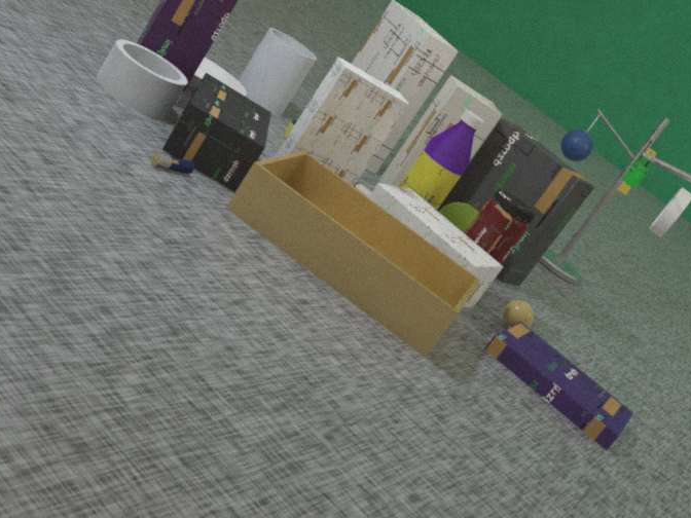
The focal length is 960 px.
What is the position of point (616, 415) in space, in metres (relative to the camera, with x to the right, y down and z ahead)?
(0.321, 0.186, 1.133)

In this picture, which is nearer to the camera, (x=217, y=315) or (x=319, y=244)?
(x=217, y=315)

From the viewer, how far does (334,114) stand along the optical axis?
3.856ft

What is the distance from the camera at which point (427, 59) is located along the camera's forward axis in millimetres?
1467

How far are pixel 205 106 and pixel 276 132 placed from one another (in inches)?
13.72

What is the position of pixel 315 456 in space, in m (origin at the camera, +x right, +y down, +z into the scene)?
(-0.022, 0.144, 0.705)

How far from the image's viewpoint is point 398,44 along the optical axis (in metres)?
1.512

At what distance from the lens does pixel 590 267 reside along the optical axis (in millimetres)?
1954

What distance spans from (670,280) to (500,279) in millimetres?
1186

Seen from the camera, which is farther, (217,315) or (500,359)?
(500,359)

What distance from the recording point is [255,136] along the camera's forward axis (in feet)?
3.559

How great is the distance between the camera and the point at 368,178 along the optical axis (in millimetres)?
1501

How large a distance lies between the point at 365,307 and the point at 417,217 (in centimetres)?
21.8

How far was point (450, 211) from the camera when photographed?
1.381m

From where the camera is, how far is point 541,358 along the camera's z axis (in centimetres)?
115.2

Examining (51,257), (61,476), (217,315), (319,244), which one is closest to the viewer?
(61,476)

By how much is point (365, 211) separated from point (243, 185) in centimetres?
19.0
